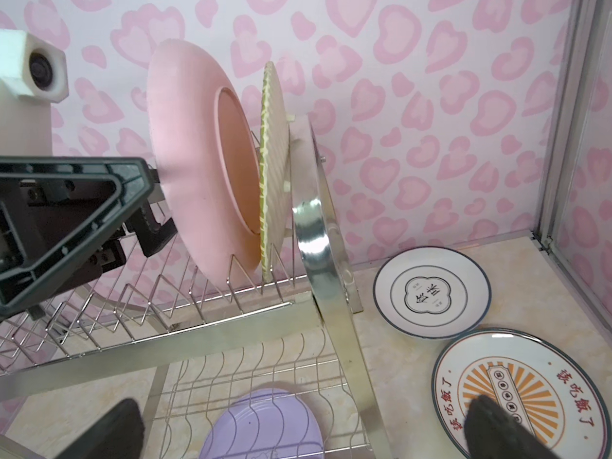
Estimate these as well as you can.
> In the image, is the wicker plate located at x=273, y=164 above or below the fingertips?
Above
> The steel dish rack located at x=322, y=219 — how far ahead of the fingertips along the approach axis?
13.0 cm
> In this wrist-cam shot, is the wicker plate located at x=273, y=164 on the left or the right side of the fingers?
Left
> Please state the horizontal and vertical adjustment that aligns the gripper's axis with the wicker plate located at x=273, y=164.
Left 1.6 cm, up 2.4 cm
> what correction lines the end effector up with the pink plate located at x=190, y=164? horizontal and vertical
Left 6.4 cm, up 3.2 cm
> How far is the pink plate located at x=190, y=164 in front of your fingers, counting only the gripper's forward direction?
13.1 cm
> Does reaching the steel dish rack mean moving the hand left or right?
Right
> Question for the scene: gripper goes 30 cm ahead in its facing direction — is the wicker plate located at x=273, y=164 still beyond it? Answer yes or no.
No
